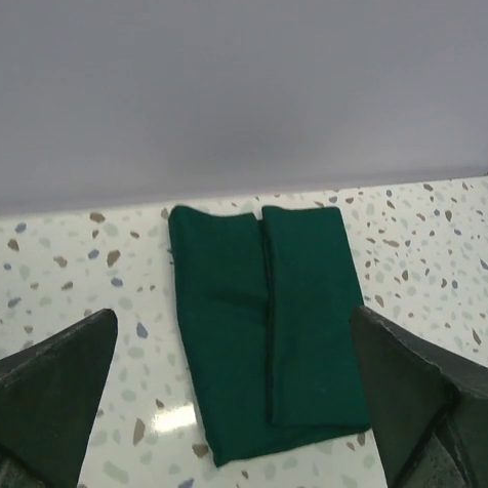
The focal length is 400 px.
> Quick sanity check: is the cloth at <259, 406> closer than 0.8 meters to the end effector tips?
Yes.
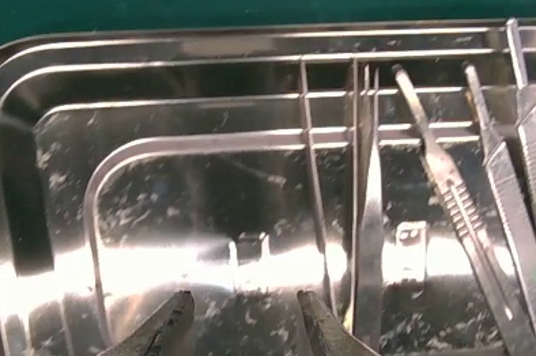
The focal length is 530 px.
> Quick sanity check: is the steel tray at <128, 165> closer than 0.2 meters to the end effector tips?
Yes.
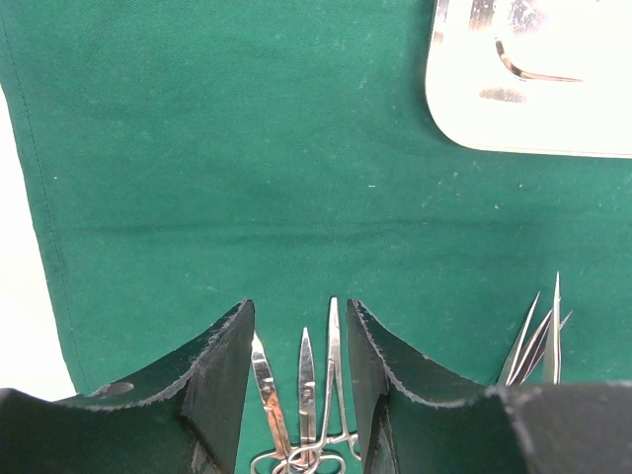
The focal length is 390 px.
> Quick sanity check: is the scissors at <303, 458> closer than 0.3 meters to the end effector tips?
Yes.
